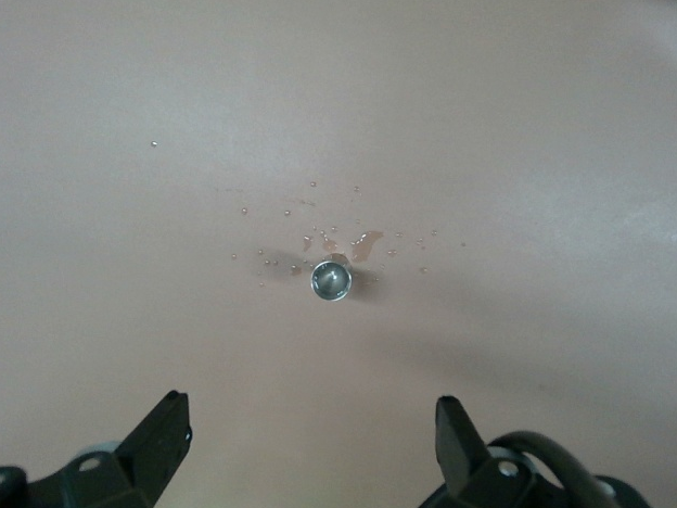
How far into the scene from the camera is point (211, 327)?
0.64 m

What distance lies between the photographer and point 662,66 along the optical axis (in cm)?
56.9

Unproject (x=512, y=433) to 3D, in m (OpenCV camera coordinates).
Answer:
(0.251, 0.259, 0.598)

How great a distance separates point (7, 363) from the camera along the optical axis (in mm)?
655

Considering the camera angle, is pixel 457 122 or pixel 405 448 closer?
pixel 457 122

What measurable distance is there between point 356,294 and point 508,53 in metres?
0.40

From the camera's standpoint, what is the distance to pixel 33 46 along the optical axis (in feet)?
1.95

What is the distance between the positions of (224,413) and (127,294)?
23.4 centimetres

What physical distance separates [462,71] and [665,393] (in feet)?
1.85

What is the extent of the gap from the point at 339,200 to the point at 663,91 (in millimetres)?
469

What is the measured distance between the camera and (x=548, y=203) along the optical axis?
0.60 metres

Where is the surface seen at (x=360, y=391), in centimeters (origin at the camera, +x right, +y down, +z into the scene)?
(3.4, 21.0, 63.9)

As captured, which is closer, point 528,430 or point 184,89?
point 184,89

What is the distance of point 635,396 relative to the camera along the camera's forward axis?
627mm

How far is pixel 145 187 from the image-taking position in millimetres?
614

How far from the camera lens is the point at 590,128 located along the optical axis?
1.910ft

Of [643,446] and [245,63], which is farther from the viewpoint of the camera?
[643,446]

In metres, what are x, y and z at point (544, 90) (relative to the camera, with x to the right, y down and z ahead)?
(0.284, -0.226, 0.578)

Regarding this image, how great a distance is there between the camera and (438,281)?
0.61 meters

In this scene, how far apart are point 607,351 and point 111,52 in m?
0.84

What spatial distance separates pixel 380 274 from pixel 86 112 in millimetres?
485
